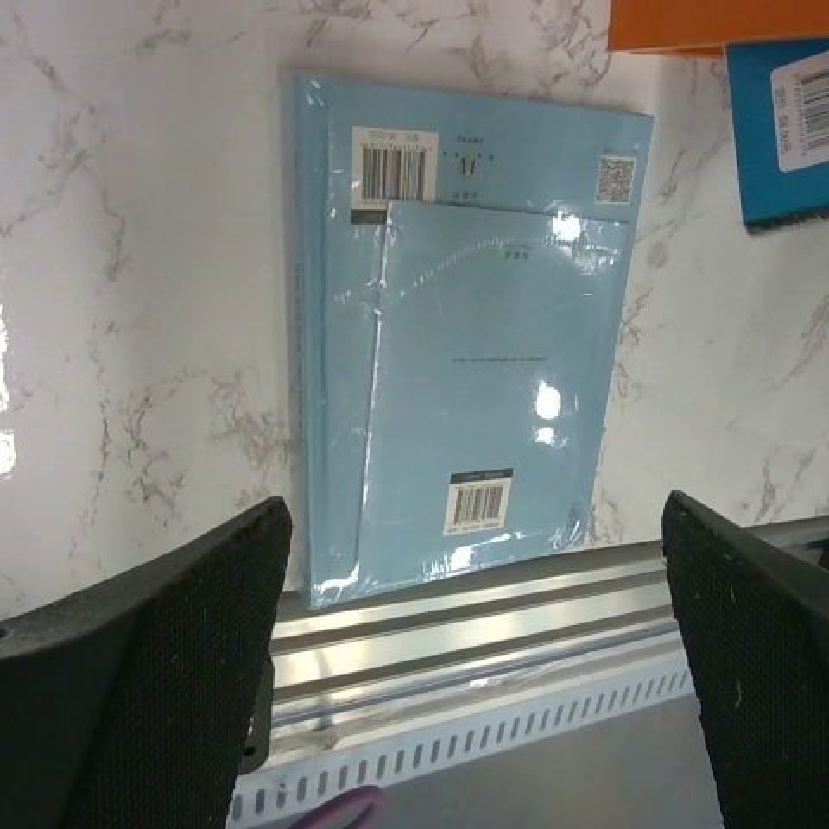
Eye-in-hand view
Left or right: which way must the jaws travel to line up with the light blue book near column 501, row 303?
right
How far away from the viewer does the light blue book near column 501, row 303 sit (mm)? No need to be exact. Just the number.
283
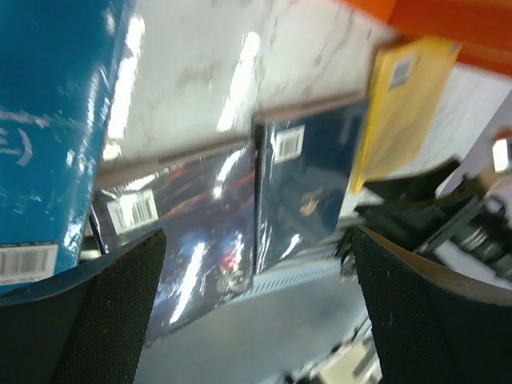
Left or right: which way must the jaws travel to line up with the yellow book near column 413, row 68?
right
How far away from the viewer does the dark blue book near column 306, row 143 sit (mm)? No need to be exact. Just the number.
328
